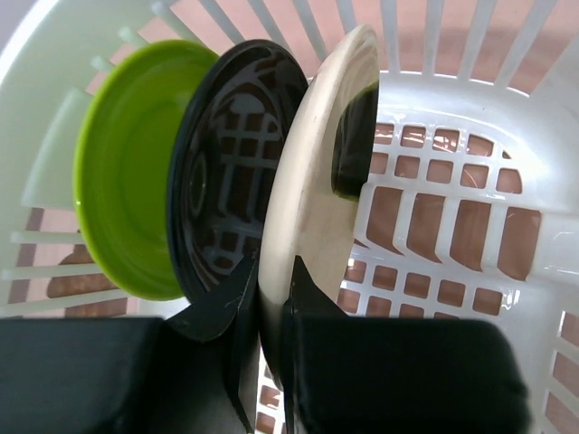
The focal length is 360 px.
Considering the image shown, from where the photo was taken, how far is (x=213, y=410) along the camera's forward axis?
0.198ft

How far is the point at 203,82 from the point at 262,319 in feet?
0.31

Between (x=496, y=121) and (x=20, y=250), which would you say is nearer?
(x=20, y=250)

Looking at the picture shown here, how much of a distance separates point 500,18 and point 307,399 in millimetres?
195

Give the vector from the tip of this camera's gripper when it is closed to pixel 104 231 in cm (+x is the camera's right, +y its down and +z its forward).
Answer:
(-8.1, -1.2, 1.7)

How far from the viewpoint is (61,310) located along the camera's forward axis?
0.23m

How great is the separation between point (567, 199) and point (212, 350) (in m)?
0.23

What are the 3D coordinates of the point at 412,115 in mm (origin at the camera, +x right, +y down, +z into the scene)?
(87, -74, 248)

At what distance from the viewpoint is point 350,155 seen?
0.640 feet

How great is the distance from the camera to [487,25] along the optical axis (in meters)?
0.17

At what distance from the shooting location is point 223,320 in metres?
0.08

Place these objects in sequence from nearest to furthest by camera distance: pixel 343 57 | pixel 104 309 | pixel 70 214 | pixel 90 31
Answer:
pixel 343 57
pixel 90 31
pixel 70 214
pixel 104 309

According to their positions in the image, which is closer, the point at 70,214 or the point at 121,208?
the point at 121,208

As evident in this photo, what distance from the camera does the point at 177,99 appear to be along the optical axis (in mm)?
198

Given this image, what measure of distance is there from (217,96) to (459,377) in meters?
0.14

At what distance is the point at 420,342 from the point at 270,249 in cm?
7.2

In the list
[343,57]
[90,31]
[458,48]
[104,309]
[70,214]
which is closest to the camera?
[343,57]

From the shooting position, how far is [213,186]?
162 mm

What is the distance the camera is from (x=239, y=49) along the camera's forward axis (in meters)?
0.15

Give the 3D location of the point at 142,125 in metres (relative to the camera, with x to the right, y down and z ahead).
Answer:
(-0.077, -0.050, 0.184)

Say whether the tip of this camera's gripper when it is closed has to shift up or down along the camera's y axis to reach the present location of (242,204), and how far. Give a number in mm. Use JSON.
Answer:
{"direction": "up", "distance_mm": 25}

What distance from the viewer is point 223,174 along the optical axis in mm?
167

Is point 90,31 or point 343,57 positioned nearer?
point 343,57

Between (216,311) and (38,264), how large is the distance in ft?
0.61

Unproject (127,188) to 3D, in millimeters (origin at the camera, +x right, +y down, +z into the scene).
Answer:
(-84, -16, 184)

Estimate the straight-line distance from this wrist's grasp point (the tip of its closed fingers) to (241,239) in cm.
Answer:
4.7

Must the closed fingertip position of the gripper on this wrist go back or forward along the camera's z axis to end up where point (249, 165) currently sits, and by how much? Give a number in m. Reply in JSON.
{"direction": "forward", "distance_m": 0.036}
